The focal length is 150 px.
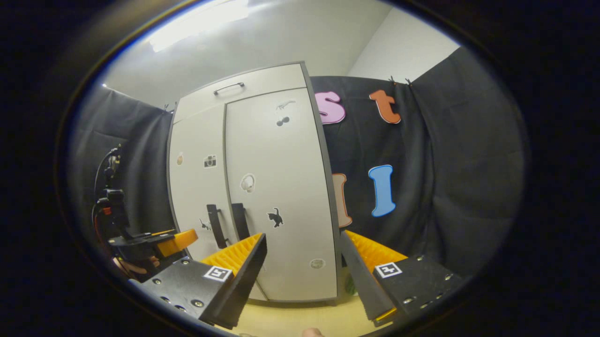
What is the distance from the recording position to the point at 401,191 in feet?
2.54

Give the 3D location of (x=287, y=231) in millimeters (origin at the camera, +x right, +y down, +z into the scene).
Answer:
(-40, 195, 398)

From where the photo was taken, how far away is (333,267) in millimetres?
381

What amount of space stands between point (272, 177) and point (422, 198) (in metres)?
0.93

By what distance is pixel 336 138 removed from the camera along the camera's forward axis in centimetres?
80.1

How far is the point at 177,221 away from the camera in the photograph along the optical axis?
388 millimetres

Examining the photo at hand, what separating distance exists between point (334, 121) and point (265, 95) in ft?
1.59

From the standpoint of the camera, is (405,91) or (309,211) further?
(405,91)

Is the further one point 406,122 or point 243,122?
point 406,122

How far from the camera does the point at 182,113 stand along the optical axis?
1.356 ft

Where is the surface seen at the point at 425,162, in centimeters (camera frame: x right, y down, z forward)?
(79.7, -7.1, 73.1)

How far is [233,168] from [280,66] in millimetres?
456

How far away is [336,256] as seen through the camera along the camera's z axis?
38.2 centimetres

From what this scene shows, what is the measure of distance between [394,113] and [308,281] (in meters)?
1.11

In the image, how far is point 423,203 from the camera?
731 mm

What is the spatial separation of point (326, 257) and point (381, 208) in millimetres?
570

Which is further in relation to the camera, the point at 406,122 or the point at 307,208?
the point at 406,122

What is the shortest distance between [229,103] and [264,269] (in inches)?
25.49

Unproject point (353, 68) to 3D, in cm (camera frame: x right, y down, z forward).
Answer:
(73.0, -164.7, 155.3)

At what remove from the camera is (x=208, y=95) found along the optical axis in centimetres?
42.0

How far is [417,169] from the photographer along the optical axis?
28.99 inches
